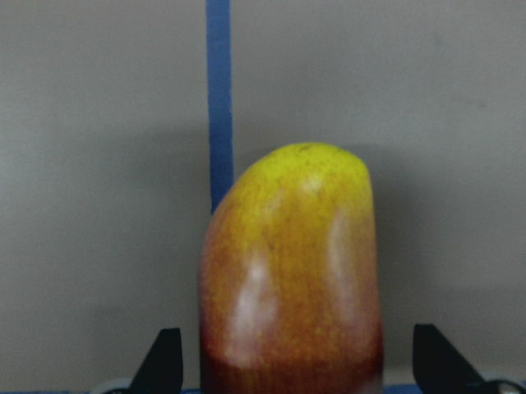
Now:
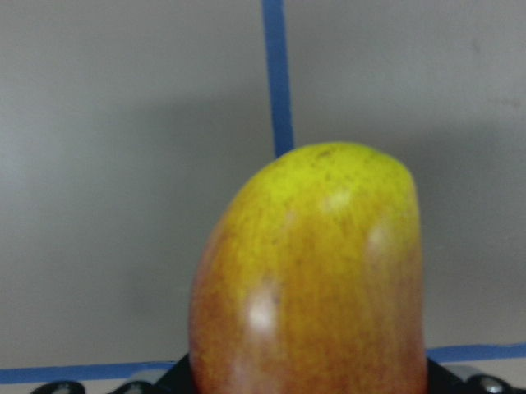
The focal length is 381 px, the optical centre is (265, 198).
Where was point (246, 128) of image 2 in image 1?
[177, 109]
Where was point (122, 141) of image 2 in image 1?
[28, 115]
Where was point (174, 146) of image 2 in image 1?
[91, 125]
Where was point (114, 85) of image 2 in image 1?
[23, 48]
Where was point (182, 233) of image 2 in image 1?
[95, 231]
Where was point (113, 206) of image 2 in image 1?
[11, 193]
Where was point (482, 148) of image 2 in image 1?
[445, 150]
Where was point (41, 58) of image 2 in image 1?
out of view
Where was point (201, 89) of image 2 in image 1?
[127, 59]
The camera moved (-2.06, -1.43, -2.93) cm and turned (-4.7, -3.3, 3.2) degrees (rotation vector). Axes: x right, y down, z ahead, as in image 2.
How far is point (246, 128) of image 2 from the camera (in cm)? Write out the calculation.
Match in image 1: (177, 109)
Lens distortion: small
With the camera's turn undone = (177, 109) rotated by (4.7, 3.3, -3.2) degrees = (192, 81)
Parallax in x = 192 − 246 = -54 px
Pixels from centre = 192 − 265 = -73 px
Depth = (focal length × move right − pixels from centre × move ahead) / parallax = (381 × (-2.06) − (-73) × (-2.93)) / (-54) = (-784.86 − 213.89) / (-54) = -998.75 / (-54) = 18.5 cm
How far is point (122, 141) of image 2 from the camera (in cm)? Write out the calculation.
Match in image 1: (28, 115)
Lens distortion: small
With the camera's turn undone = (28, 115) rotated by (4.7, 3.3, -3.2) degrees = (48, 98)
Parallax in x = 48 − 122 = -74 px
Pixels from centre = 48 − 265 = -217 px
Depth = (focal length × move right − pixels from centre × move ahead) / parallax = (381 × (-2.06) − (-217) × (-2.93)) / (-74) = (-784.86 − 635.81) / (-74) = -1420.67 / (-74) = 19.2 cm
